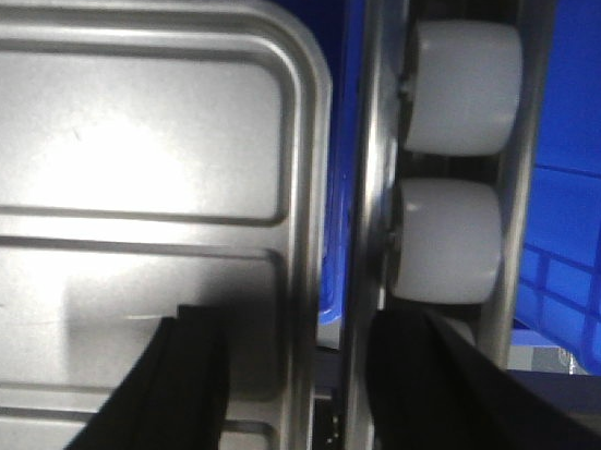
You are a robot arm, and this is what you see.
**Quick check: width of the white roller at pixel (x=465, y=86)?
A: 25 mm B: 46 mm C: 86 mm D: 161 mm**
A: 25 mm

